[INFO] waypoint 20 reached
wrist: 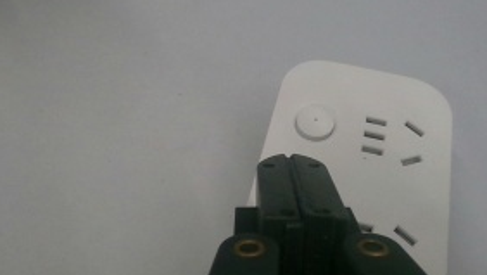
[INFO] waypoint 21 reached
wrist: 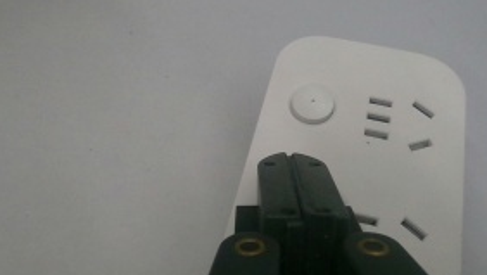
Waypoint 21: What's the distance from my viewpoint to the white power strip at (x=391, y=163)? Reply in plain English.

Around 4.6 in.

